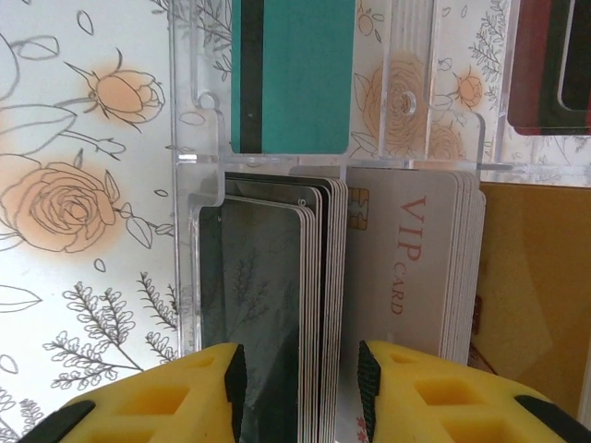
How far off is point column 139, row 390 from whoever took this picture? -> 2.7 inches
What is the range offset of point column 362, row 61 behind point column 267, row 125? -> 1.8 inches
Checking: how far is point column 181, row 21 from my camera right now? -> 4.5 inches
i need the depth for point column 42, row 182 -> 4.1 inches
Is point column 476, row 87 nearer the camera than point column 118, row 53 is? (yes/no) -> No
Judging from the image, how far is point column 118, row 53 from point column 181, row 21? -> 0.9 inches
